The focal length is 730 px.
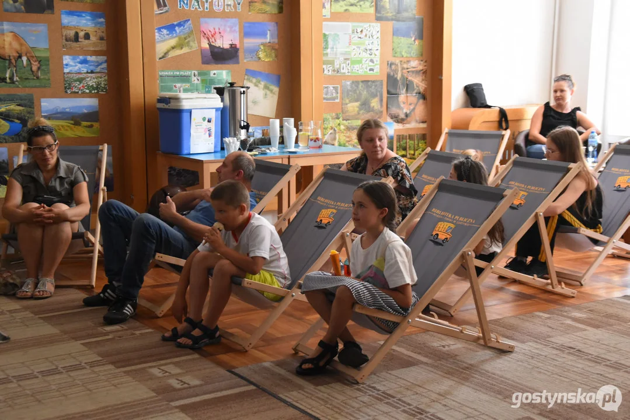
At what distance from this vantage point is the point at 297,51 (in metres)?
6.89

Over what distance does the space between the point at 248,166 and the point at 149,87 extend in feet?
7.95

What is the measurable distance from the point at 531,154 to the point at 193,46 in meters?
3.49

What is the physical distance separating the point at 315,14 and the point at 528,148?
2.55 meters

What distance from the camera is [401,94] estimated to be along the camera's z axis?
7.70 meters

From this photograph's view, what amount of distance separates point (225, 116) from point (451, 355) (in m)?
3.46

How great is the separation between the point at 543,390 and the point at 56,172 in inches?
134

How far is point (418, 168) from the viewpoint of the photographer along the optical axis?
25.3 feet

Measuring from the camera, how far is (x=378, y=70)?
7.49 m

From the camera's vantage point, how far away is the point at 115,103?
6328 millimetres

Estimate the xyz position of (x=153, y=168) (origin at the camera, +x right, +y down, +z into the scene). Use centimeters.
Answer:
(-140, -36, 638)

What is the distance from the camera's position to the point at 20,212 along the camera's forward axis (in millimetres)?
4684

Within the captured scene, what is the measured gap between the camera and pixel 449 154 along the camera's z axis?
5.34m

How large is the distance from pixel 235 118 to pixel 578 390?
4002mm

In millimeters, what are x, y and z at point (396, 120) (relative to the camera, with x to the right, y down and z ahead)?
(850, -939, 7699)

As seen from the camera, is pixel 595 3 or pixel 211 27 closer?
pixel 211 27

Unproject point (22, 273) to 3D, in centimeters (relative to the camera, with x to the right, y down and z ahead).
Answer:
(-209, 45, 526)

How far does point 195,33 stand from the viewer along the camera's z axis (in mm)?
6488

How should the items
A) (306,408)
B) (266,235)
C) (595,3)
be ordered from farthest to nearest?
(595,3)
(266,235)
(306,408)

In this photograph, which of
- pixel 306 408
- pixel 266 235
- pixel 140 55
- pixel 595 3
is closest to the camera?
pixel 306 408

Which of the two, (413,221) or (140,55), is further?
(140,55)

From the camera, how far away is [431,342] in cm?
380

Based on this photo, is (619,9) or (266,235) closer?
(266,235)
